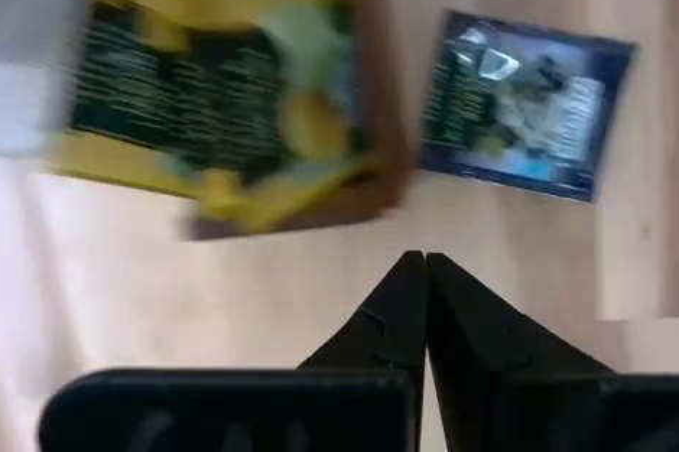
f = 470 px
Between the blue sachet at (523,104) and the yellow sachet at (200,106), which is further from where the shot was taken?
the blue sachet

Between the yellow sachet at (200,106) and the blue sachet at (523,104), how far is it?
12.2 cm

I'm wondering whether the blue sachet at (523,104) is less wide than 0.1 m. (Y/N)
Y

